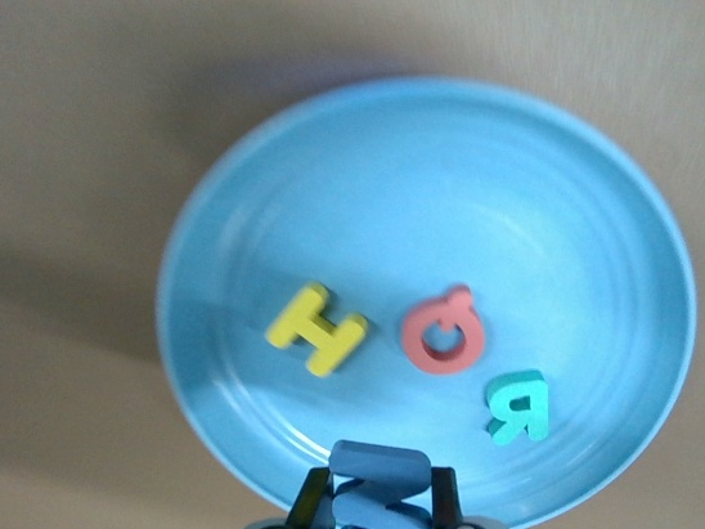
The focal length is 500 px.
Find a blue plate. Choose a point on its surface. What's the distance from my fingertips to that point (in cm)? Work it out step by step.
Where the fingertips would meet: at (381, 492), depth ≈ 16.4 cm
Blue plate: at (393, 192), depth ≈ 17.7 cm
Ahead = object depth − fingertip depth = 17.7 − 16.4 = 1.3 cm
Right of the fingertips ≈ 0.3 cm
Down from the fingertips ≈ -10.2 cm
Distance = √(ahead² + right² + down²) = √(1.3² + 0.3² + (-10.2)²) = 10.3 cm
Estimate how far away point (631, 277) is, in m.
0.19
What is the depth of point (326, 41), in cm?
16.0
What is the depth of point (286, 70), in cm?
16.3
